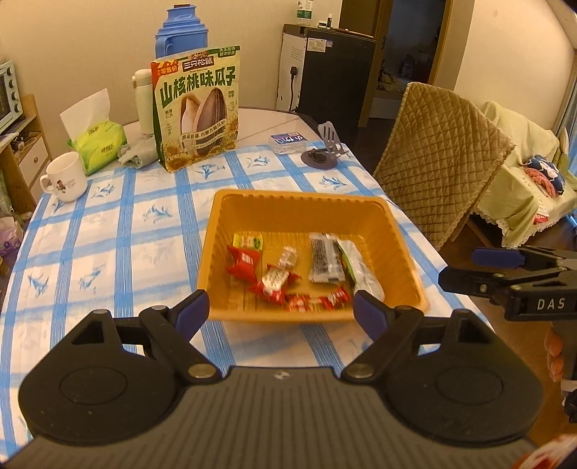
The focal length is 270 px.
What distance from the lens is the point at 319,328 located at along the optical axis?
0.33m

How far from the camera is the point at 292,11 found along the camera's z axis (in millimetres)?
923

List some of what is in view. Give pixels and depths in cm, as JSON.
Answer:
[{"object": "tissue pack", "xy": [97, 144], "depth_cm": 50.3}, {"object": "white mug", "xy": [65, 177], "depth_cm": 40.3}, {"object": "blue thermos", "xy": [181, 32], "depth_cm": 43.5}, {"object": "quilted chair", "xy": [436, 154], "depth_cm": 76.9}, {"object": "small yellow-green sweet", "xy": [248, 240], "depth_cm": 40.6}, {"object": "orange tray", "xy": [403, 248], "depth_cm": 35.0}]

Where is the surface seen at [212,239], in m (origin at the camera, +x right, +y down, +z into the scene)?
(-0.086, 0.014, 0.330)

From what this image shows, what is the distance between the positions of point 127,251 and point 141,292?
85 millimetres

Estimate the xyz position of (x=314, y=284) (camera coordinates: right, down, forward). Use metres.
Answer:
(0.046, 0.079, 0.373)

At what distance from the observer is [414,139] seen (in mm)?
831

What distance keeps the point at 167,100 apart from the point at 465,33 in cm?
196.6

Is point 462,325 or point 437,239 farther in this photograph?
point 437,239

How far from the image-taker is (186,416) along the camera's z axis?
4.3 cm

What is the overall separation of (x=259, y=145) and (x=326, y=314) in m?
0.49

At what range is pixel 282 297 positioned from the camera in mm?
328

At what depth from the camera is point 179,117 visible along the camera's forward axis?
0.47m

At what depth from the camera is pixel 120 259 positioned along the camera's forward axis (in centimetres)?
36.7

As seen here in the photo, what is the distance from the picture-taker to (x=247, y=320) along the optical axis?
10.23 inches

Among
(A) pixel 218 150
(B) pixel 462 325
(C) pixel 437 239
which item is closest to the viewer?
(B) pixel 462 325

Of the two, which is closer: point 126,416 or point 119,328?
point 126,416

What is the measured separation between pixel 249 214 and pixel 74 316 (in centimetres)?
31.7
